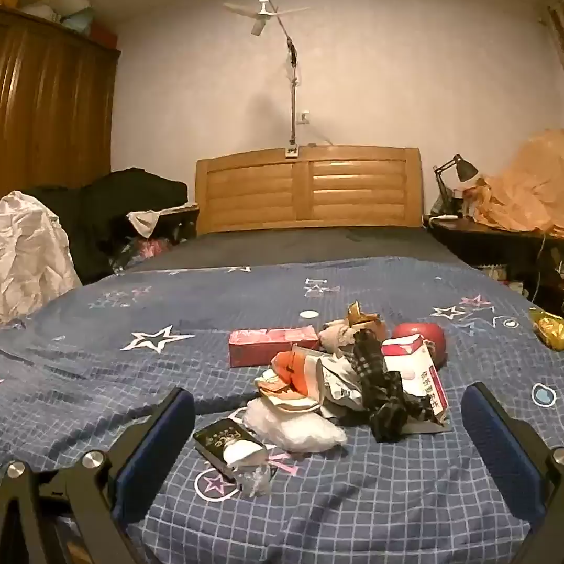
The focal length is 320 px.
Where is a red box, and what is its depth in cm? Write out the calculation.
Pixel: (249, 346)
Edges: (229, 349), (318, 343)
Size in pixels = sqrt((318 - 229)^2 + (349 - 343)^2) = 89 px
True size: about 13.1 cm
Distance = focal length * true size / size in pixels = 320 * 13.1 / 89 = 47.1 cm
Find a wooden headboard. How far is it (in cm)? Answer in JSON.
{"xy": [333, 186], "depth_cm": 195.6}
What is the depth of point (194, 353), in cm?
48.1
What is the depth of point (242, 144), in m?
1.951
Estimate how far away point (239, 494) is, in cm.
22.7
